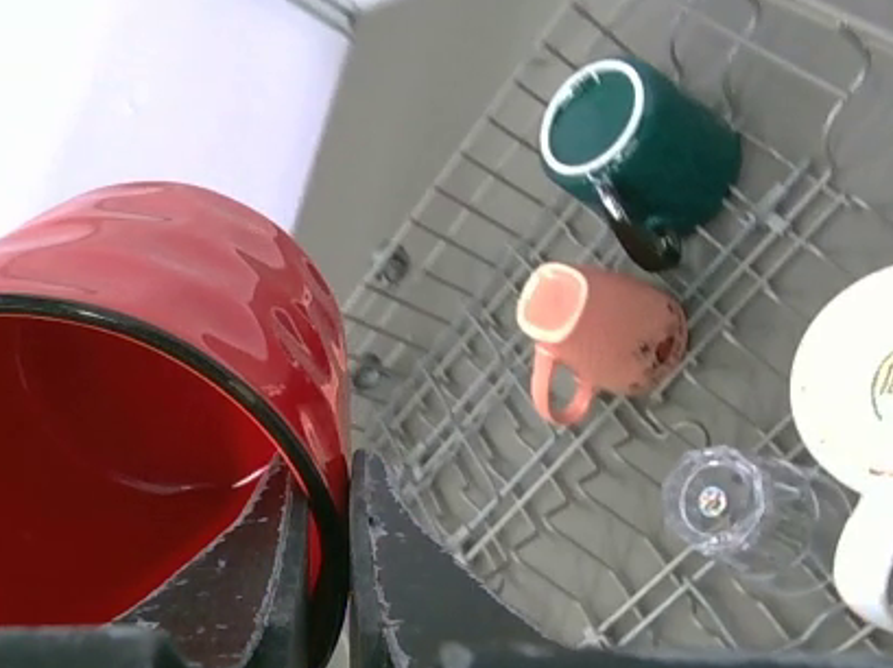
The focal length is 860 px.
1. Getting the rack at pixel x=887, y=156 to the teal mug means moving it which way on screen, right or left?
left
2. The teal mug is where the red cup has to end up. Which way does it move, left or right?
right
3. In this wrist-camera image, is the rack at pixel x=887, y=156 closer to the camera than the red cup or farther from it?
farther
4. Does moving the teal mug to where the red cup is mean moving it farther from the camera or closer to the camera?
closer
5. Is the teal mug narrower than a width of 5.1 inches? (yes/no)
yes
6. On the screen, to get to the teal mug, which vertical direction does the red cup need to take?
up
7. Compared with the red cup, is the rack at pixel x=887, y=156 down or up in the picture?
up
